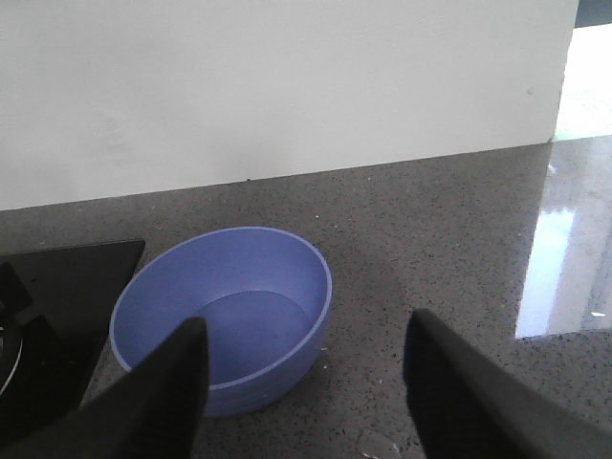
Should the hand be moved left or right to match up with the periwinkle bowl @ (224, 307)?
Left

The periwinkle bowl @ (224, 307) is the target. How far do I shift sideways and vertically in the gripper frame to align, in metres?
Left by 0.069 m, then down by 0.136 m

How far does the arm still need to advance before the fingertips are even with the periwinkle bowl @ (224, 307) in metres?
0.243 m

